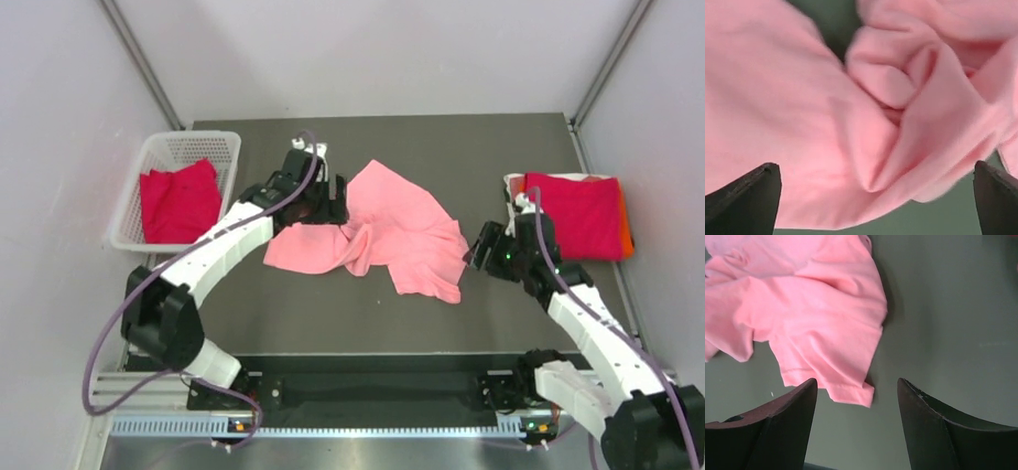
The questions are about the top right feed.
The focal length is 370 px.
<question>Measure how far the point at <729, 167> and the pink shirt at <897, 75> are from each other.</question>
<answer>roughly 5.6 inches</answer>
<question>Along the viewing direction, how far away is the point at <1012, 129>?</question>
<answer>roughly 12.0 inches</answer>
<question>Please report the distance between the lens and the pink shirt at <897, 75>.</question>
<answer>roughly 10.0 inches</answer>
<question>Depth of the point at <842, 182> from the viewer?</question>
<answer>roughly 11.5 inches</answer>
<question>Roughly how far is the point at <1012, 129> from the point at <928, 150> in the actual scene?</question>
<answer>roughly 4.4 inches</answer>
<question>Does the point at <867, 3> or the point at <928, 150> sit farther from the camera?</question>
<answer>the point at <867, 3></answer>
